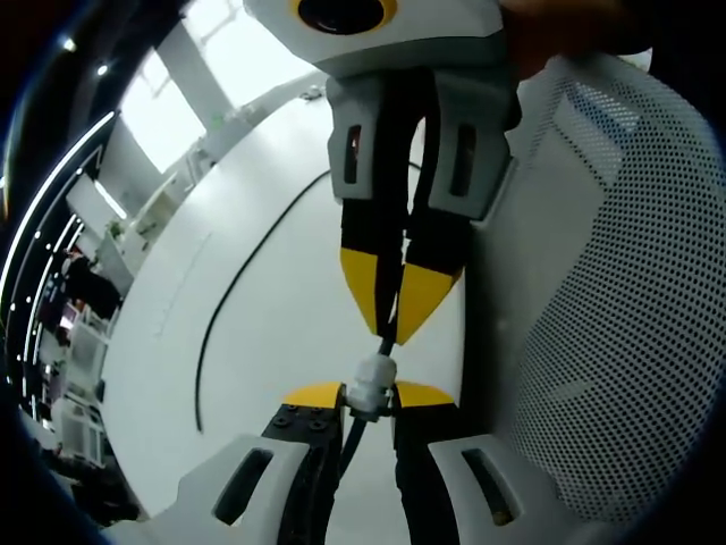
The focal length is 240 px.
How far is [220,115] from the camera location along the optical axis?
6.278 feet

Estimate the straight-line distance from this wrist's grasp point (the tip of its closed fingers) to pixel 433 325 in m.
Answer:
0.119

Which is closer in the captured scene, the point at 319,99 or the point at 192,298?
the point at 192,298

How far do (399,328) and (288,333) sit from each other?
19.7 cm

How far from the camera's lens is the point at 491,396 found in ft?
0.543

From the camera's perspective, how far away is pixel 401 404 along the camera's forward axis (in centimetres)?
8.5

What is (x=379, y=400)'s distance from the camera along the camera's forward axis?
3.73 inches

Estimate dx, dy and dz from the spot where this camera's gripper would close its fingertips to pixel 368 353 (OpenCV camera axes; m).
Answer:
(-0.002, 0.017, 0.108)

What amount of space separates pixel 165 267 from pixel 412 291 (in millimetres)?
775

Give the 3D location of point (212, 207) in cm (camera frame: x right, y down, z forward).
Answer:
(-48.6, -21.4, 62.6)

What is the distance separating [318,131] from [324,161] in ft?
0.916

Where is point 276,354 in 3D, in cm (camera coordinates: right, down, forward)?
(-10.5, 9.3, 25.5)

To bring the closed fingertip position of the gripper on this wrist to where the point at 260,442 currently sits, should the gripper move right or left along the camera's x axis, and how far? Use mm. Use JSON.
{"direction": "left", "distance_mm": 36}

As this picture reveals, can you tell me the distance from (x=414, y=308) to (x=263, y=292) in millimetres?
277

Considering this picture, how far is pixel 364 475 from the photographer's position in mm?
156

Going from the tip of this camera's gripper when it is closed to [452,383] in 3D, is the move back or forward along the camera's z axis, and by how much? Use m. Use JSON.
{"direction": "forward", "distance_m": 0.066}

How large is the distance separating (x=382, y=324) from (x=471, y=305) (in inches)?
5.64

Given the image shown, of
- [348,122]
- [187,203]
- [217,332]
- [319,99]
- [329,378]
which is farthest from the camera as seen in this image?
[319,99]

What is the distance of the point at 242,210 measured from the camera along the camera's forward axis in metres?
0.508

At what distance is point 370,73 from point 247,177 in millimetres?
705

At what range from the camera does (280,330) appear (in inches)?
10.73

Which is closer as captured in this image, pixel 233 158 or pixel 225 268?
pixel 225 268

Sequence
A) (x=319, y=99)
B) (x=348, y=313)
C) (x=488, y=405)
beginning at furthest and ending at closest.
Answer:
1. (x=319, y=99)
2. (x=348, y=313)
3. (x=488, y=405)

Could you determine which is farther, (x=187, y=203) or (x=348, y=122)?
(x=187, y=203)

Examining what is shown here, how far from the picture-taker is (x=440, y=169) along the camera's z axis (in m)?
0.076

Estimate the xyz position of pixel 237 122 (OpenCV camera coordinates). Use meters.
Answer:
(-0.882, -1.045, 1.226)

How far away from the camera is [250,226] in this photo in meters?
0.444
